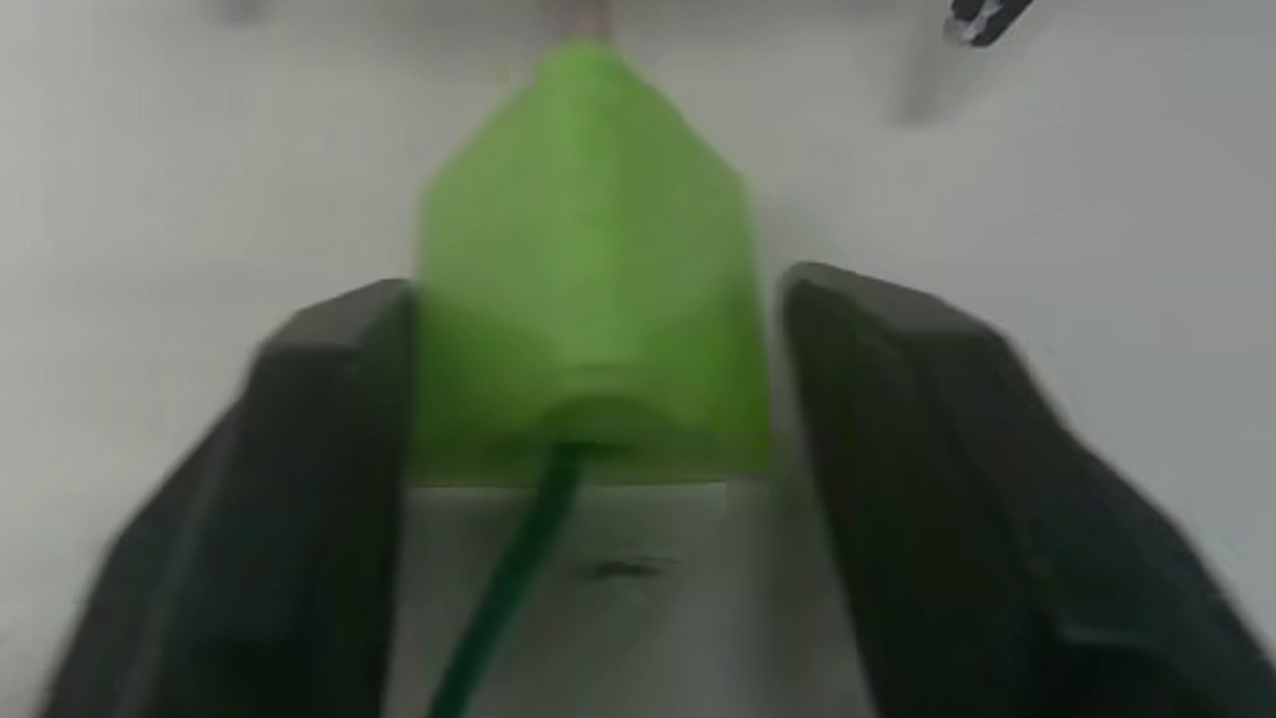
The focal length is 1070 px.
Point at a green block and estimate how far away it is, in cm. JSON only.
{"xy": [591, 302], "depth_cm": 8.1}
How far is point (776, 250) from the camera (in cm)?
10.6
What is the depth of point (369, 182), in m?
0.109
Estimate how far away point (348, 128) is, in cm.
11.2
